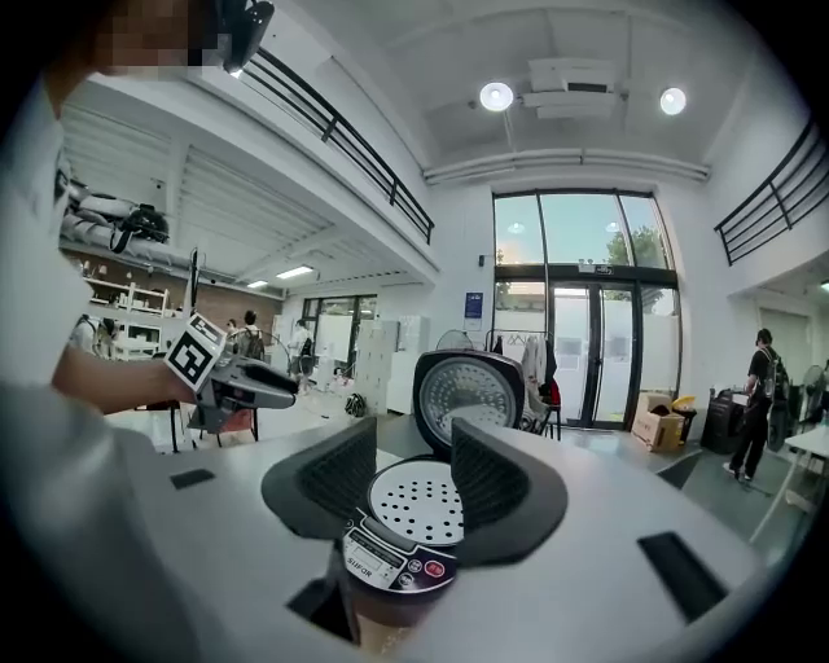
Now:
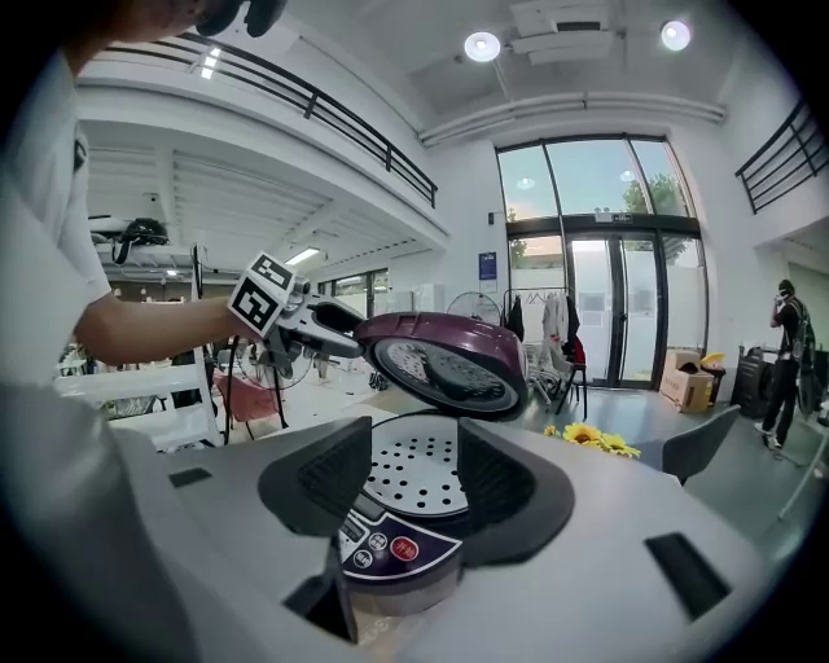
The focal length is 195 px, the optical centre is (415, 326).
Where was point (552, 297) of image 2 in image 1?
[532, 340]
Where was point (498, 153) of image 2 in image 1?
[494, 198]
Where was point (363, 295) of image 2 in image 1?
[348, 318]
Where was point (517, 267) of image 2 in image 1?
[501, 306]
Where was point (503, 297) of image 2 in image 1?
[485, 336]
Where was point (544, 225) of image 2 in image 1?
[530, 272]
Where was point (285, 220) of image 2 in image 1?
[285, 235]
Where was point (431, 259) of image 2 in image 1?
[421, 292]
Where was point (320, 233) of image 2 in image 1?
[316, 253]
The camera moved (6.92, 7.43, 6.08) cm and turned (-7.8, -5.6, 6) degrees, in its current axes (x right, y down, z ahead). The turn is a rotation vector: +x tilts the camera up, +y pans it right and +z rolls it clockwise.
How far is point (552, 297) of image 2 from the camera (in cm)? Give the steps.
Match in image 1: (532, 340)
Lens distortion: too large to triangulate
Depth by eye ≈ 236.7 cm
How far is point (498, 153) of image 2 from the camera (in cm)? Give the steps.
Match in image 1: (494, 198)
Lens distortion: too large to triangulate
Depth by eye ≈ 291.1 cm
